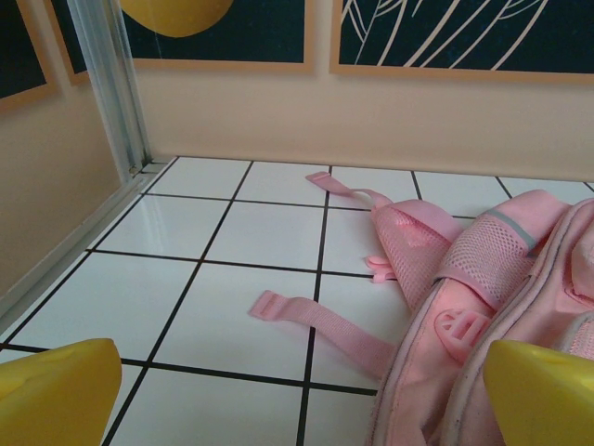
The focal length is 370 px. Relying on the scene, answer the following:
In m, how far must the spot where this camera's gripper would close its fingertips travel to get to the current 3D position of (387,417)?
0.081

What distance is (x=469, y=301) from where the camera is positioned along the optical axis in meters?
0.224

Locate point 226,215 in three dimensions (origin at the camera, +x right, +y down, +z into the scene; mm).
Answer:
(-68, -10, 368)

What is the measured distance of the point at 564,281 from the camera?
8.41 inches

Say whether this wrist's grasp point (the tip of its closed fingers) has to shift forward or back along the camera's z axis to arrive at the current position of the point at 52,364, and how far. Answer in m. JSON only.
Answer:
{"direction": "back", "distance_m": 0.019}

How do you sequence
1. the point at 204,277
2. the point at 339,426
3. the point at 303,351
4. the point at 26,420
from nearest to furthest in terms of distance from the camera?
the point at 26,420
the point at 339,426
the point at 303,351
the point at 204,277

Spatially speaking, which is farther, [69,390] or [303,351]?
[303,351]

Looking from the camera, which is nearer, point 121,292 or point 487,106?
point 121,292

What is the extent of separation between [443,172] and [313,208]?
213 millimetres

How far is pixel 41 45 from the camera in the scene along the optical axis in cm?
36.1

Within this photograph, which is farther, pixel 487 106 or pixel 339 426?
pixel 487 106

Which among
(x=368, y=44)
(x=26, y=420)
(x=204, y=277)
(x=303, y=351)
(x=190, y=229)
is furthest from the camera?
(x=368, y=44)

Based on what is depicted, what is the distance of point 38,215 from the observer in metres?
0.360

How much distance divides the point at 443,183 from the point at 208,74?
1.026ft

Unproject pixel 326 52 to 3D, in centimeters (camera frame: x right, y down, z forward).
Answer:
(3.6, -20.1, 42.6)

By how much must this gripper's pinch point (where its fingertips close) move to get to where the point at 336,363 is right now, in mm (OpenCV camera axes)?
(24, 52, 135)

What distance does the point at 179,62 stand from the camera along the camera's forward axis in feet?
1.479

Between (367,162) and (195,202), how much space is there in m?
0.231

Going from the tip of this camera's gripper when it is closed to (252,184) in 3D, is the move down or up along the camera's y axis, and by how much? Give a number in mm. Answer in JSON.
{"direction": "up", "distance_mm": 80}

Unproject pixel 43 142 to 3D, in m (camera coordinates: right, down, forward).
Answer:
(-0.254, -0.083, 0.366)

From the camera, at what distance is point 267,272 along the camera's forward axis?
0.297m

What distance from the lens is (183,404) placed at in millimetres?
206

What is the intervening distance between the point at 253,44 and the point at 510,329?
0.396 meters

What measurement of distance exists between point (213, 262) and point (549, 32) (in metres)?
0.423

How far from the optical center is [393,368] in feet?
0.581

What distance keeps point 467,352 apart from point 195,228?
25.2 centimetres

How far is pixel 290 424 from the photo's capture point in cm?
19.7
